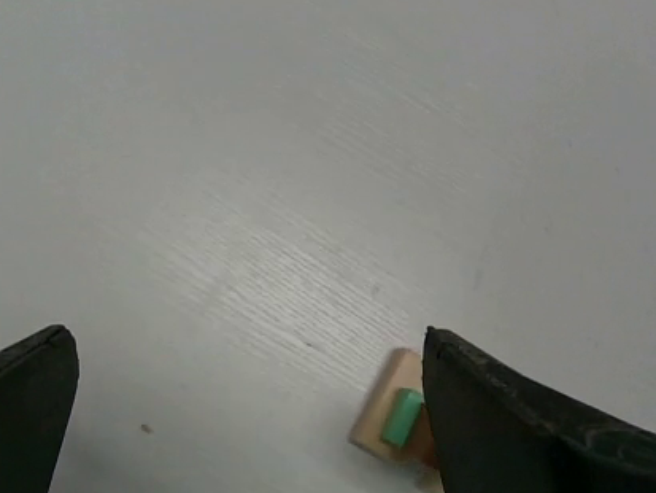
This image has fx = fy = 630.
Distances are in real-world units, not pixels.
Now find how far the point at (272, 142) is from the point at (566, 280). The estimated distance from the point at (272, 142) to the point at (566, 280) is 8.1 inches.
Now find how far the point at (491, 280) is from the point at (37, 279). The estimated distance from the point at (491, 280) to the point at (37, 279) is 10.6 inches.
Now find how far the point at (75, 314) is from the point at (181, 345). The estimated distance from the point at (75, 314) to the point at (181, 345) is 2.4 inches.
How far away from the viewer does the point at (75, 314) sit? Looking through the camera, the point at (75, 314) is about 12.9 inches away.
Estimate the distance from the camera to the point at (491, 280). The scene depth at the point at (491, 280) is 15.6 inches.
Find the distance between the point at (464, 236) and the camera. Relative to the camera, the point at (464, 236) sits at a depth of 15.6 inches.
